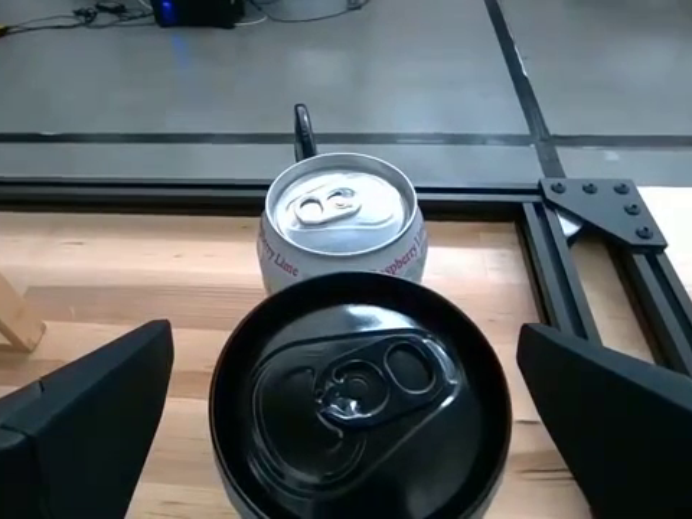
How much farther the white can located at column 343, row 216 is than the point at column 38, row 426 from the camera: 11.0 cm.
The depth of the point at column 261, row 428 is 9.5 cm.
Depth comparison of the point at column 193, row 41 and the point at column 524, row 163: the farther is the point at column 193, row 41.
